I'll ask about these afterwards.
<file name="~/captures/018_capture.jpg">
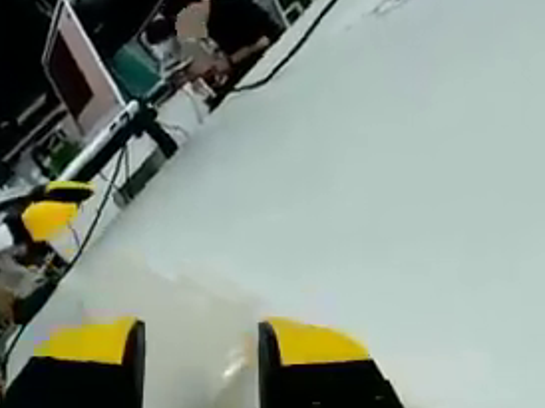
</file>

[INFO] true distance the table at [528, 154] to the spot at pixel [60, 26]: 81.3cm
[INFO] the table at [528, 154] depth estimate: 14.4cm
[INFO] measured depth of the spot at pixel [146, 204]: 59.7cm
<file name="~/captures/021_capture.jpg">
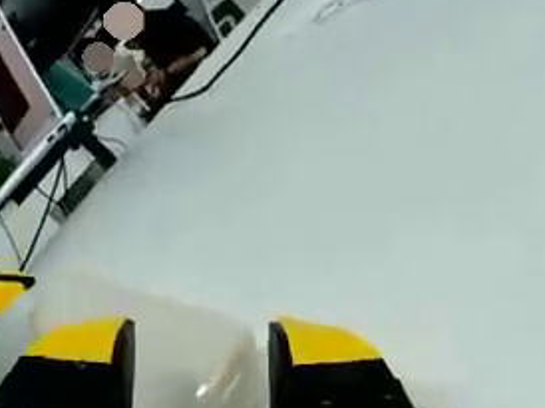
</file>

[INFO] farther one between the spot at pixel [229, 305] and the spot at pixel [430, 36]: The spot at pixel [430, 36]
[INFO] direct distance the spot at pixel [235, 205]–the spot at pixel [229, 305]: 8.9cm
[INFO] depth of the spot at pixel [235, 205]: 27.2cm
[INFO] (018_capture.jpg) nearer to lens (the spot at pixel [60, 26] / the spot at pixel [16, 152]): The spot at pixel [60, 26]
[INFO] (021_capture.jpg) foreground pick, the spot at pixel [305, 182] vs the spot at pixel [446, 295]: The spot at pixel [446, 295]
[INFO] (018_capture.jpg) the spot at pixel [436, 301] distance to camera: 13.3cm
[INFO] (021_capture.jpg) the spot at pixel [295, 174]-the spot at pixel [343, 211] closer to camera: The spot at pixel [343, 211]
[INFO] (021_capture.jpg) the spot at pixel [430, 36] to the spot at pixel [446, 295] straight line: 19.0cm
